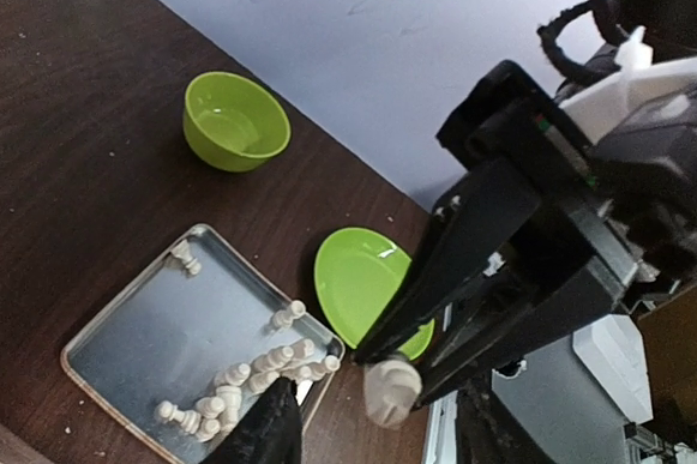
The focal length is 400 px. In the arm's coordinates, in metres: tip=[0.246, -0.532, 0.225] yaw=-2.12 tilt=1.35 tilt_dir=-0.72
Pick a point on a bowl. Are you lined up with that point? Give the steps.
Bowl: pixel (235, 122)
Where the gripper would land, going straight down: (379, 397)
Error right in the image ≈ -0.059 m
Error up in the image ≈ 0.323 m
Image right, in the arm's axes = (cos(yaw), sin(yaw)) = (cos(-2.12), sin(-2.12)) = (-0.522, -0.853)
Image up, in the arm's axes = (-sin(yaw), cos(yaw)) = (0.853, -0.522)
Move = error right × image right + error up × image up = -0.059 × (-0.522, -0.853) + 0.323 × (0.853, -0.522) = (0.306, -0.118) m
Goal = tip + move = (0.246, -0.532) + (0.306, -0.118) = (0.552, -0.650) m
Distance to move = √(0.306² + (-0.118)²) = 0.328 m
Lined up (within 0.02 m)? 0.328 ≥ 0.02, so no
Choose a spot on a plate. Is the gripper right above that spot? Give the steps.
Plate: pixel (360, 266)
Where the gripper would land, going straight down: (379, 397)
Error right in the image ≈ 0.121 m, ignoring height (the point only appears left of the landing spot because of the viewpoint)
Error up in the image ≈ 0.230 m
Image right, in the arm's axes = (cos(yaw), sin(yaw)) = (cos(-2.12), sin(-2.12)) = (-0.522, -0.853)
Image up, in the arm's axes = (-sin(yaw), cos(yaw)) = (0.853, -0.522)
Move = error right × image right + error up × image up = 0.121 × (-0.522, -0.853) + 0.230 × (0.853, -0.522) = (0.133, -0.223) m
Goal = tip + move = (0.246, -0.532) + (0.133, -0.223) = (0.379, -0.755) m
Distance to move = √(0.133² + (-0.223)²) = 0.260 m
Lined up (within 0.02 m)? 0.260 ≥ 0.02, so no
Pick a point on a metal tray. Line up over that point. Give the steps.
Metal tray: pixel (174, 329)
Where the gripper would land, going straight down: (379, 397)
Error right in the image ≈ -0.035 m
Error up in the image ≈ 0.094 m
Image right, in the arm's axes = (cos(yaw), sin(yaw)) = (cos(-2.12), sin(-2.12)) = (-0.522, -0.853)
Image up, in the arm's axes = (-sin(yaw), cos(yaw)) = (0.853, -0.522)
Move = error right × image right + error up × image up = -0.035 × (-0.522, -0.853) + 0.094 × (0.853, -0.522) = (0.098, -0.019) m
Goal = tip + move = (0.246, -0.532) + (0.098, -0.019) = (0.344, -0.551) m
Distance to move = √(0.098² + (-0.019)²) = 0.100 m
Lined up before moving (within 0.02 m)? 0.100 ≥ 0.02, so no
